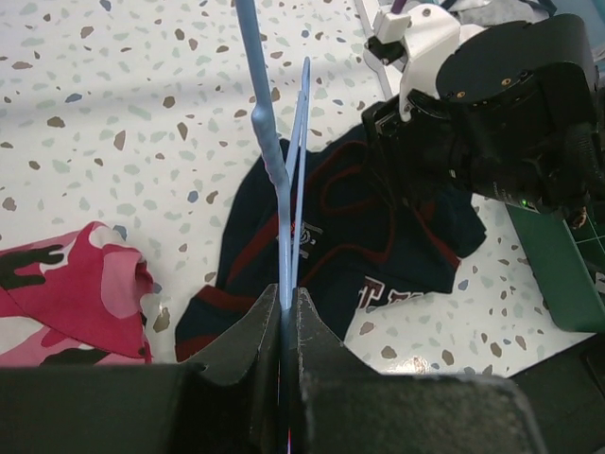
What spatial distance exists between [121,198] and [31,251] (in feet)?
0.350

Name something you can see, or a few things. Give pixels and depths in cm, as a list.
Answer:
- navy cloth (331, 236): 40.8 cm

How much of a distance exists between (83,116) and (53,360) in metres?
0.281

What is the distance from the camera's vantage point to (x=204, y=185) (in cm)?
44.7

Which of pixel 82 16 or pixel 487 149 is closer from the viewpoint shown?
pixel 487 149

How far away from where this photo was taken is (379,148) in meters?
0.312

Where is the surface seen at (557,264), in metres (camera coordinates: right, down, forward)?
(0.320, 0.044, 0.469)

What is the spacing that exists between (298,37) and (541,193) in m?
0.450

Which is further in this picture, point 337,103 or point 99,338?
point 337,103

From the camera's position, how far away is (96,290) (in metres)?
0.332

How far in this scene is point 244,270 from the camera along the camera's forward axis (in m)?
0.375

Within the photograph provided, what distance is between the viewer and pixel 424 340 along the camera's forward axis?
1.471 feet

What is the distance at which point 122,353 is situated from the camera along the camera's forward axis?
0.338 metres

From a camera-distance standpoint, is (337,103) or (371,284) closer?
(371,284)

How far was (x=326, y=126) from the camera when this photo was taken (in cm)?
51.5

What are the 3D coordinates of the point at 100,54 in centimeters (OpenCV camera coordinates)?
(-26.9, -22.7, 47.1)

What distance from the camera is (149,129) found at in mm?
455

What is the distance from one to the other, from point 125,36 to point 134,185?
22.0 centimetres
